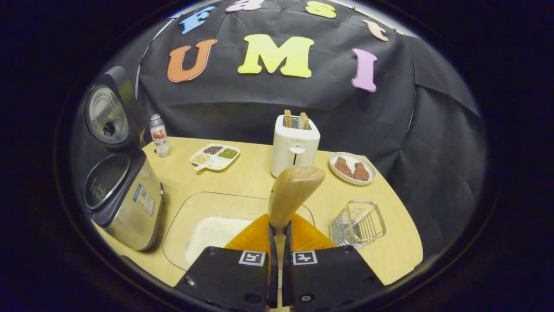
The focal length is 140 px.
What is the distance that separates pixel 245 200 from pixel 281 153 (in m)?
0.165

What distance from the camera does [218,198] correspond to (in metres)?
0.312

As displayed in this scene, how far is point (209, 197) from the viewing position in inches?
12.13

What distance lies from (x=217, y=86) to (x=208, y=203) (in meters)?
0.587

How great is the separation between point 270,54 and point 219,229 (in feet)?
2.539

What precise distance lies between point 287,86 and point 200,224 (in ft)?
2.247

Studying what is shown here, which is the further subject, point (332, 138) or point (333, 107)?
point (332, 138)

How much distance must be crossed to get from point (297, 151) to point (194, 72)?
0.675m

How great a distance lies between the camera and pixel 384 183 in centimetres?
42.4

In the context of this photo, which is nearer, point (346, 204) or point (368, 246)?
point (368, 246)

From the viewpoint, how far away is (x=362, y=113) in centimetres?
65.1

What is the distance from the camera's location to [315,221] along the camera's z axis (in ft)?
0.920

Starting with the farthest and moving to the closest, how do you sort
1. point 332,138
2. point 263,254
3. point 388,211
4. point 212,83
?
point 332,138 → point 212,83 → point 388,211 → point 263,254

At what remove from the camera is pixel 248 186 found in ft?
1.199

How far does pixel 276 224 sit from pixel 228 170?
34.9 cm

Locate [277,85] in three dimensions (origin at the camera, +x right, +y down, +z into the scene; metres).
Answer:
(-0.004, -0.391, 0.575)

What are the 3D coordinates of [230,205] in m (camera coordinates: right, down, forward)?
(-0.113, 0.127, 0.299)

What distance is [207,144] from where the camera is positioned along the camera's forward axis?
0.548 m

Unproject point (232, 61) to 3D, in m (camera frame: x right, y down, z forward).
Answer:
(-0.219, -0.530, 0.481)

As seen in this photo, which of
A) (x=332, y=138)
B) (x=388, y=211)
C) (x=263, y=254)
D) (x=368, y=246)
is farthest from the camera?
(x=332, y=138)

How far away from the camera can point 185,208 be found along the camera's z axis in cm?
25.9

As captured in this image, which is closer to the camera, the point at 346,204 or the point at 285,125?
the point at 346,204

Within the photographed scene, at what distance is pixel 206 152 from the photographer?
47.0cm
